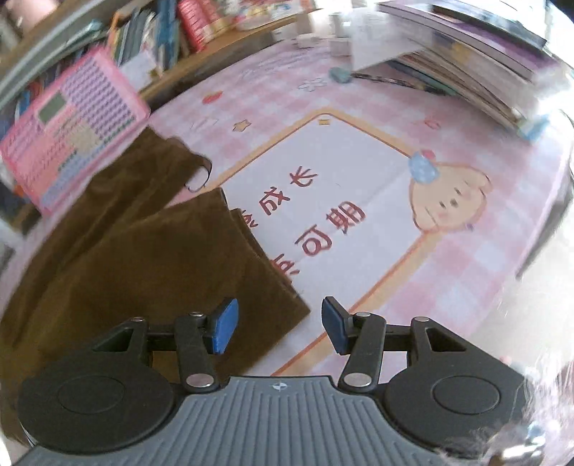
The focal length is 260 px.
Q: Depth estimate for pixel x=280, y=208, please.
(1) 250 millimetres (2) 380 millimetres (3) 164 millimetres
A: 1
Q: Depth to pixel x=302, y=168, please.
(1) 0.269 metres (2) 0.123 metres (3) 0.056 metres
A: 1
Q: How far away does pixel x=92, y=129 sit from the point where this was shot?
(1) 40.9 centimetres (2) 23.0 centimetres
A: 1
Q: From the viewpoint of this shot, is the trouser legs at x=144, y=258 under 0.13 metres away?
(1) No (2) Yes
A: 1
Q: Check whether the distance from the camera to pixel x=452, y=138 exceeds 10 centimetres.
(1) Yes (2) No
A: 1
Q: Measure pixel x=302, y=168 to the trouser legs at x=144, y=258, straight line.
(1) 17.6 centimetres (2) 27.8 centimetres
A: 1
